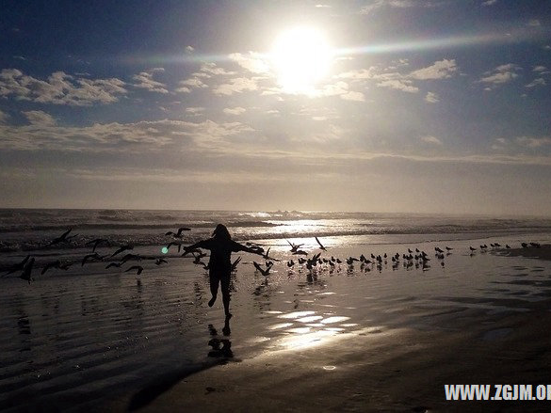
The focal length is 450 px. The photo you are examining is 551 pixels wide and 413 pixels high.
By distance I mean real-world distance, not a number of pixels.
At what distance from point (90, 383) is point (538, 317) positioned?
9.23 meters

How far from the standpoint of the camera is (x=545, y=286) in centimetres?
1467

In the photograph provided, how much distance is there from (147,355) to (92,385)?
4.90 feet

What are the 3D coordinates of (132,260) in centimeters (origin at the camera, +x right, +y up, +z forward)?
(-818, -308, 2589)

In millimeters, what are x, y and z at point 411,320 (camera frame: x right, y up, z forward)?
(3098, -2605, 10213)

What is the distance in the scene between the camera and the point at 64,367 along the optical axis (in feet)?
24.0

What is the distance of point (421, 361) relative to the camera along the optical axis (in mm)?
7060

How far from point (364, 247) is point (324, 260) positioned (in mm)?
12978

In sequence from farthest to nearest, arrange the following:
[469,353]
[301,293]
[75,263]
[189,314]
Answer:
[75,263]
[301,293]
[189,314]
[469,353]

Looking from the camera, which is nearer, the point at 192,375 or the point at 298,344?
the point at 192,375

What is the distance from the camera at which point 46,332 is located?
31.9 feet

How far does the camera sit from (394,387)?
5953mm

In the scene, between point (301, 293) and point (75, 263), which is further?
point (75, 263)

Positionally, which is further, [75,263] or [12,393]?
[75,263]

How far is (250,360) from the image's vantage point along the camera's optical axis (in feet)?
24.3

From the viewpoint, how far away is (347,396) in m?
5.71

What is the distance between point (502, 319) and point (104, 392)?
8379 mm

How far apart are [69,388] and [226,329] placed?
3.75 meters

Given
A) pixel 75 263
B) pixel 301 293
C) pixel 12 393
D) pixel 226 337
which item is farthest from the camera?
pixel 75 263

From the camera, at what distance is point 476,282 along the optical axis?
1586 cm

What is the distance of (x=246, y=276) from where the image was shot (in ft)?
63.3

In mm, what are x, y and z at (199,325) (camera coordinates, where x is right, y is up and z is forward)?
(-1726, -2690, 10223)

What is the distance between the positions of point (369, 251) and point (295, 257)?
285 inches
